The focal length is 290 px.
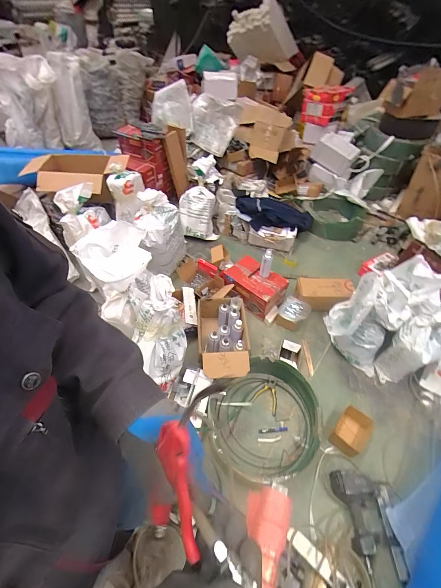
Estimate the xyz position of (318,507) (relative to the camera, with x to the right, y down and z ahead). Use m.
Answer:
(0.415, 0.901, 1.209)

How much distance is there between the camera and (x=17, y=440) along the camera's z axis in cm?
24.4

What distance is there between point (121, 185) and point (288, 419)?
1.602m

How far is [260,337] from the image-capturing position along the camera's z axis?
5.742 ft

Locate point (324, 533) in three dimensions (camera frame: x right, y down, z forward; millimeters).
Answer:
(397, 916, 1096)

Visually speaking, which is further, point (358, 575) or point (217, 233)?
point (217, 233)

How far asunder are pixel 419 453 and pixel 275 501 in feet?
3.649

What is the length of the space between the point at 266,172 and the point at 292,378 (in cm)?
193.5

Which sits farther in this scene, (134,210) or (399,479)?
(134,210)

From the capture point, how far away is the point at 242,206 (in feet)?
7.336

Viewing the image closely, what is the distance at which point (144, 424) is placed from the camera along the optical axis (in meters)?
0.328

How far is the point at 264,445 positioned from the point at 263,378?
0.329 meters

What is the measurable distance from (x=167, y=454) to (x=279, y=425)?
1250 mm

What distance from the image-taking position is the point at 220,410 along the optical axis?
143.8 cm

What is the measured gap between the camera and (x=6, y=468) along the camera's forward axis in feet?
0.772

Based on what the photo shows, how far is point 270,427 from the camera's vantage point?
4.587ft

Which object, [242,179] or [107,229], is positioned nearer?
[107,229]

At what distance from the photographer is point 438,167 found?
7.337ft

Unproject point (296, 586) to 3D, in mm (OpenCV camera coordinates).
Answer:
(248, 954, 933)

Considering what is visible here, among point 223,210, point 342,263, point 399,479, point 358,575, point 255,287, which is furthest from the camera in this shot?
point 223,210

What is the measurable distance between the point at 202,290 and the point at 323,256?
945 mm

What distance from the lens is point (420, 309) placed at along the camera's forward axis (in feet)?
5.201

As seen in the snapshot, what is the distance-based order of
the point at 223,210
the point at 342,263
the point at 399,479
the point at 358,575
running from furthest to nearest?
1. the point at 223,210
2. the point at 342,263
3. the point at 399,479
4. the point at 358,575
